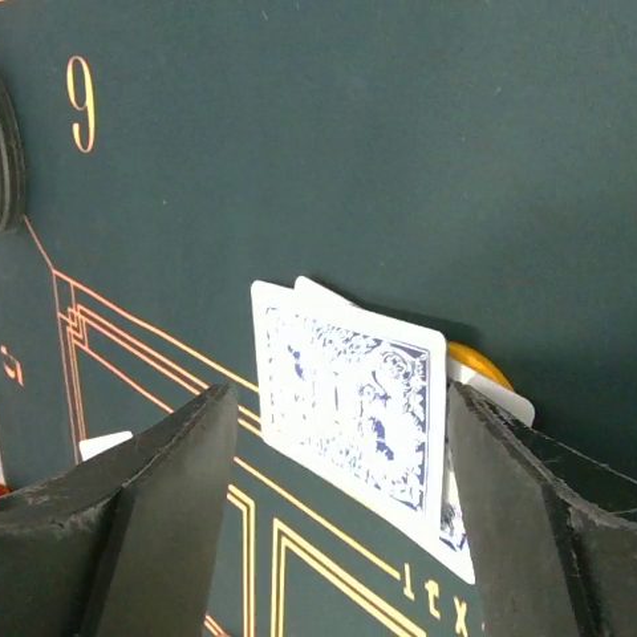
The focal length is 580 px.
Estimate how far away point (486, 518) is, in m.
0.110
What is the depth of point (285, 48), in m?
0.178
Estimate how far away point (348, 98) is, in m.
0.165
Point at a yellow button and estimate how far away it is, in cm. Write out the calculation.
Location: (475, 360)
Opposite edges: (448, 345), (509, 379)
Apparent size = √((509 − 448)² + (379 − 345)²) = 70 px
Actual size ≈ 1.8 cm
Depth = focal length × actual size / apparent size = 580 × 1.8 / 70 = 14.9 cm
